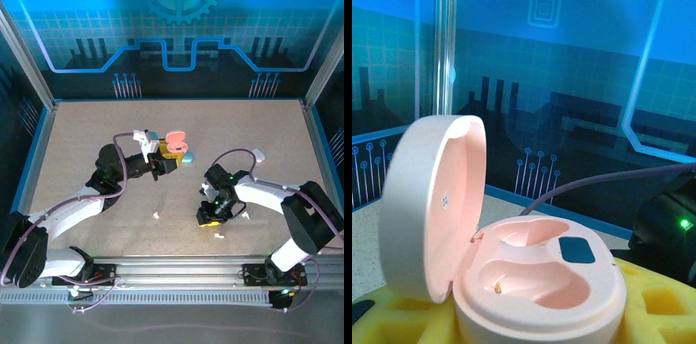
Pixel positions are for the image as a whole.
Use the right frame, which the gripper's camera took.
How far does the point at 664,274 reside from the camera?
21.1 cm

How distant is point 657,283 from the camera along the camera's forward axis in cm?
7.4

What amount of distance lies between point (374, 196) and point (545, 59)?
0.533 metres

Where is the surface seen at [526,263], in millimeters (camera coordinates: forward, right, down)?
(75, 1, 24)

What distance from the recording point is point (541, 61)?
67.2cm

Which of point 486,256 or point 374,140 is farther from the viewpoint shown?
point 374,140

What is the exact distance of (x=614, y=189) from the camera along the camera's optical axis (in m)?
0.697

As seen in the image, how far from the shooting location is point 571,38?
630mm

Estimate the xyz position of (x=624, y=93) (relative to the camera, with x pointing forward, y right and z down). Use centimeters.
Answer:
(62.2, 22.8, -17.8)

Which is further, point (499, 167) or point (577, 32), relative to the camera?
point (499, 167)

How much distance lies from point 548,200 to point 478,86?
36.5cm

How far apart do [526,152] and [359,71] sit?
1.370 ft

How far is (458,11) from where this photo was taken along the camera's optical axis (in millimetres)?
713

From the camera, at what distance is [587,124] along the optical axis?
0.675m

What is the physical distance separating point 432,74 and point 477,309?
78.7cm

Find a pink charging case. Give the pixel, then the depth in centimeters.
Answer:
(539, 284), 7.3 centimeters

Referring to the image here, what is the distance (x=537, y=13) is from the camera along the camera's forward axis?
641 mm

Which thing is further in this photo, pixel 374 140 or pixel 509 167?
pixel 509 167
